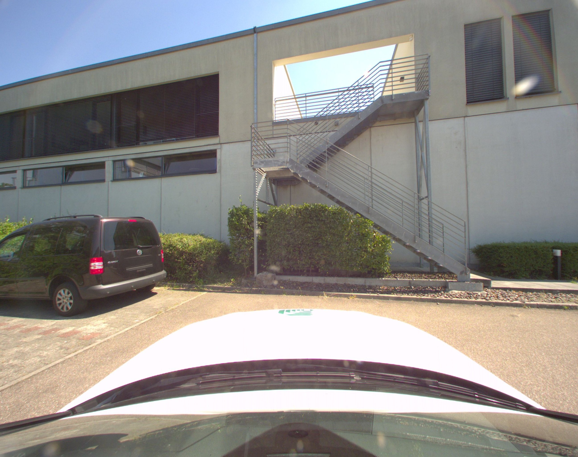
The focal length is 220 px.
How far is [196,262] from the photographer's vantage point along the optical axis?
20.0 feet

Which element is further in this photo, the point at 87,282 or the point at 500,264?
the point at 500,264

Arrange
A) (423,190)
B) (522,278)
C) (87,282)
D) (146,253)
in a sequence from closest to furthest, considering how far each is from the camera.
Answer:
1. (87,282)
2. (146,253)
3. (522,278)
4. (423,190)

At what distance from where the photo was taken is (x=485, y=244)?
6108 millimetres

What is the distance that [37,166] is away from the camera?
11.1 m

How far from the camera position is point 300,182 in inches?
316

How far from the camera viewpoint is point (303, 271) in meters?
6.39

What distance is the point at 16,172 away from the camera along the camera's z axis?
1149 cm

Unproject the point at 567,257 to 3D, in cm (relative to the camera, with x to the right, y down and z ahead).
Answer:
(676, 74, 533)

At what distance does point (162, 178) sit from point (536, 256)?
41.8ft

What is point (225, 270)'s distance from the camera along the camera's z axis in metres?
6.97

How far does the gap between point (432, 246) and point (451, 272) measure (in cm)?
90

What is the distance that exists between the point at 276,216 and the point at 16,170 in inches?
607

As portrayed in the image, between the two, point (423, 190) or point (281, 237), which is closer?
point (281, 237)

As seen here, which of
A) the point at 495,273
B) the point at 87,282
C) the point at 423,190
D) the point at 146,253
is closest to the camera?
the point at 87,282

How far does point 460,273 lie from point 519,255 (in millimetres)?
2132

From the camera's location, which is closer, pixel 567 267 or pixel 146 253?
pixel 146 253

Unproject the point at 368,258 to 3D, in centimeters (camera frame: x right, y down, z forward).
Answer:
(186, 76, 530)

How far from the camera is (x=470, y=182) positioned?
6.86 m

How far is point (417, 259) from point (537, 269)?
2.72 meters

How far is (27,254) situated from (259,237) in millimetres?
4796

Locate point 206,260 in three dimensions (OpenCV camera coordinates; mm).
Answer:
(-2457, 936, 6153)

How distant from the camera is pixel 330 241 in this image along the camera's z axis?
5.50 m
